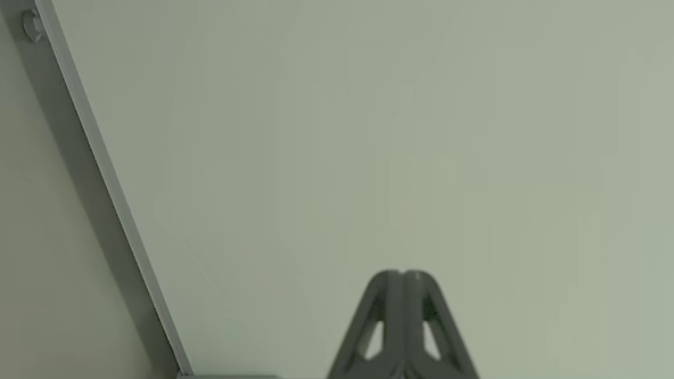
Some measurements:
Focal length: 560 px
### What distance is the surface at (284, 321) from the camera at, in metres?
roughly 0.842 metres

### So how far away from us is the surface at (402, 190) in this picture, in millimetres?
roughly 700 millimetres

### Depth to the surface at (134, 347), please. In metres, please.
roughly 0.906 metres

